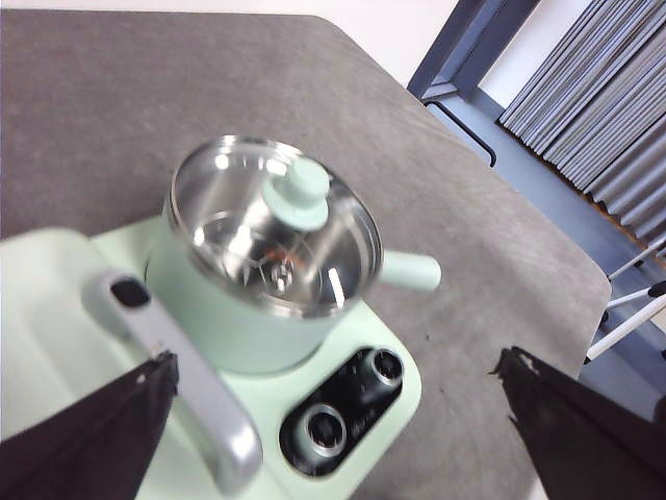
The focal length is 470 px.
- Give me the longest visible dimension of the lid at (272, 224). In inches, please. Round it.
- About 6 inches, I think.
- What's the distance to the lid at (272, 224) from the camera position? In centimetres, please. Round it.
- Estimated at 31 centimetres.
